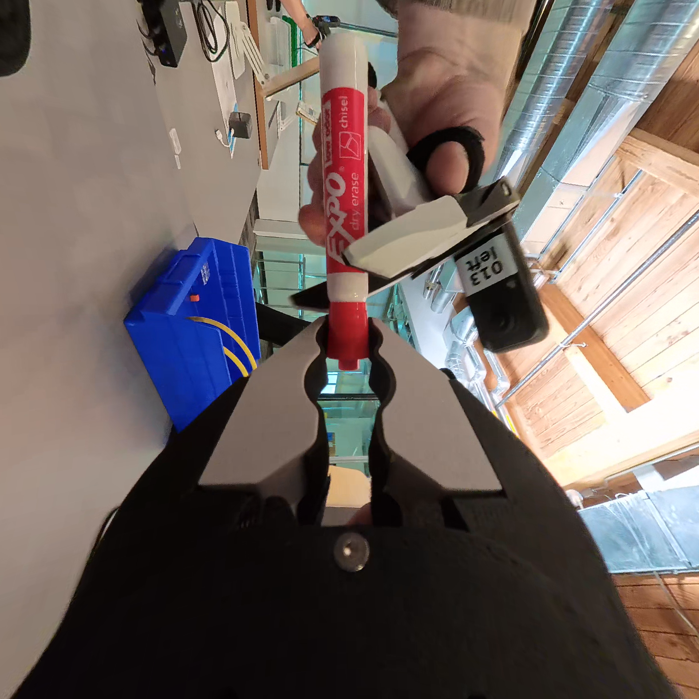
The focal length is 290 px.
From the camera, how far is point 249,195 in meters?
1.277

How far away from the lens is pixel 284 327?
127.5 centimetres

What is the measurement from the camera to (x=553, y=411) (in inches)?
119.16

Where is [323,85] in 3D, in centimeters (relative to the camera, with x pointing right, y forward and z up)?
(-0.9, 10.7, 9.6)

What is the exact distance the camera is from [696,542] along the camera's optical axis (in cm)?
125.2

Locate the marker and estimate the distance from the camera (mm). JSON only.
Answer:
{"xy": [344, 181], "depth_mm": 110}

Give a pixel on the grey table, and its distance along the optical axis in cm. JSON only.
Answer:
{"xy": [75, 189], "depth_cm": 25.0}

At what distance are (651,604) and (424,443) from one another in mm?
3499

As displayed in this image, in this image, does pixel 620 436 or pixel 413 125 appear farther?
pixel 620 436

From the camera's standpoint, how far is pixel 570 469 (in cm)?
218.3

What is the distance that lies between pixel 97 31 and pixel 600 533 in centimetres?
253.8

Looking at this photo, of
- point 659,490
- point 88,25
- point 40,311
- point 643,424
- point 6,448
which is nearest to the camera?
point 6,448

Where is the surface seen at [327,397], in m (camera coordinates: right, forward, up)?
(-0.144, 1.953, -0.319)

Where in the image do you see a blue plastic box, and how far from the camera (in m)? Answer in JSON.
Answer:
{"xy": [187, 324], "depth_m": 0.317}

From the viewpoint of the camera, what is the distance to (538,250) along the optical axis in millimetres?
2752

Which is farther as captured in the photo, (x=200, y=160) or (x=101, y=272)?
(x=200, y=160)

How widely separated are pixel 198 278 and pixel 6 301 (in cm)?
26.5

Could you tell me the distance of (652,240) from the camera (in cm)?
219.5

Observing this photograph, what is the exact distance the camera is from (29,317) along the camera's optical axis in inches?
8.29

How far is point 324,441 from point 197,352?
0.318 m
